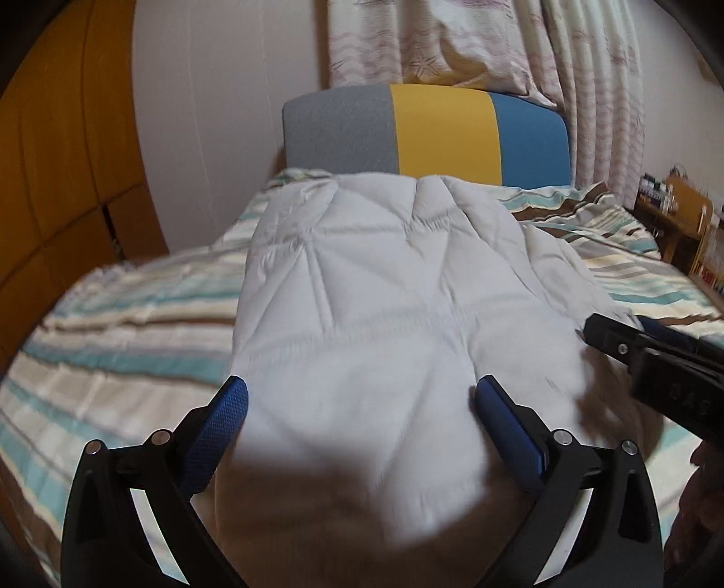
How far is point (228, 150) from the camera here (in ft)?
3.616

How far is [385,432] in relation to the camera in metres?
0.099

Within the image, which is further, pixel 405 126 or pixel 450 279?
pixel 405 126

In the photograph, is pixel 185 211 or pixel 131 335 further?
pixel 185 211

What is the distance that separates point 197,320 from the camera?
0.292 m

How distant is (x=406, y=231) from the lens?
0.190 meters

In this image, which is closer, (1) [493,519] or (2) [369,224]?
(1) [493,519]

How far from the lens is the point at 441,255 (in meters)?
0.173

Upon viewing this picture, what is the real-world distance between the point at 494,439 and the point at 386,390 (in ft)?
0.160

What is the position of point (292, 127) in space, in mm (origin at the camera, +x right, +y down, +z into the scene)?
(-242, -606, 814)

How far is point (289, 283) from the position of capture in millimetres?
159

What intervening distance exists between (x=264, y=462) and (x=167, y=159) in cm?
165.5

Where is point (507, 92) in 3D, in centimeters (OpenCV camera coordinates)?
(57.6, -84.2, 76.9)

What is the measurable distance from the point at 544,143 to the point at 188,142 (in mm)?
1643

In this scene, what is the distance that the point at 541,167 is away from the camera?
2.763ft

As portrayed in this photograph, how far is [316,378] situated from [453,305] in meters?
0.081

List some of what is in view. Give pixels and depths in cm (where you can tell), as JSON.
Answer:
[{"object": "pale grey quilted puffer garment", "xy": [385, 294], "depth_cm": 14.9}, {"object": "wooden side table", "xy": [679, 212]}]

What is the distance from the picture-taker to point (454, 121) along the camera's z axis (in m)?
0.791
